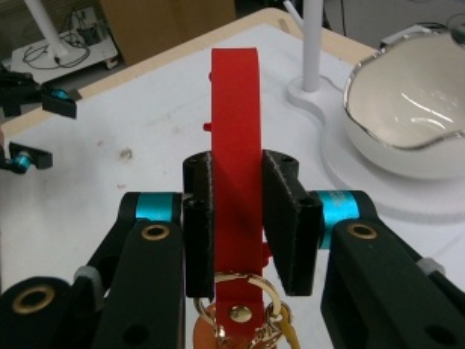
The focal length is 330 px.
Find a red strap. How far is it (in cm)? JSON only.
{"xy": [234, 129], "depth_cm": 10.6}
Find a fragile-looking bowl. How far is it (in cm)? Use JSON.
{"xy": [438, 106], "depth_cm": 30.9}
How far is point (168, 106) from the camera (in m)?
0.477
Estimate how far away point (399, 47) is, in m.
0.303
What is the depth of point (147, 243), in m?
0.065
